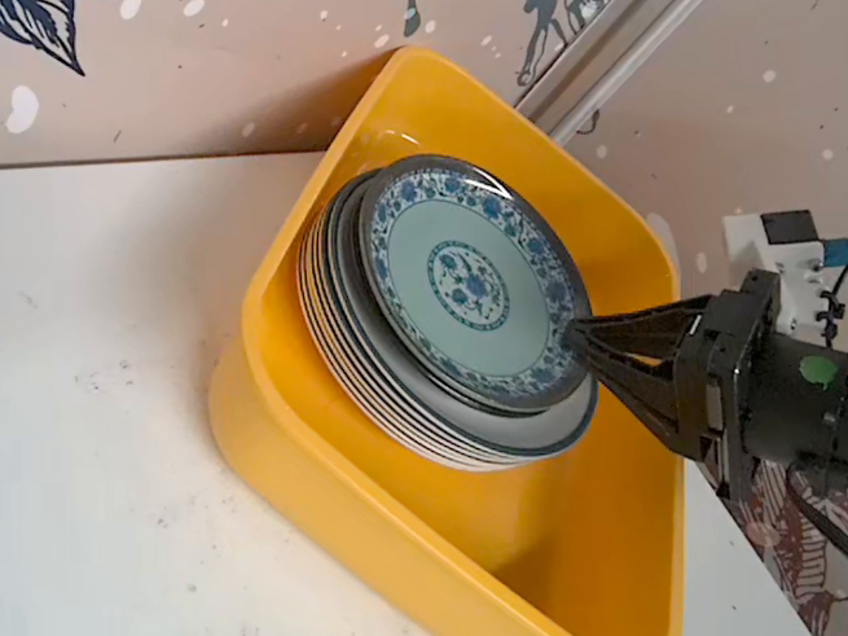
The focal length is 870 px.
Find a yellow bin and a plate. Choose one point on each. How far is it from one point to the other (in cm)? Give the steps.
Yellow bin: pixel (530, 564), depth ~ 47.2 cm
Plate: pixel (470, 272), depth ~ 50.9 cm
Difference across the image ~ 14.6 cm
Depth difference = 50.9 - 47.2 = 3.7 cm
Distance = sqrt(difference across the image**2 + depth difference**2) = sqrt(14.6**2 + 3.7**2) = 15.1 cm
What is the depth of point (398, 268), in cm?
48.0
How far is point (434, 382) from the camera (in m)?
0.436
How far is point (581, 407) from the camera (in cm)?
48.6
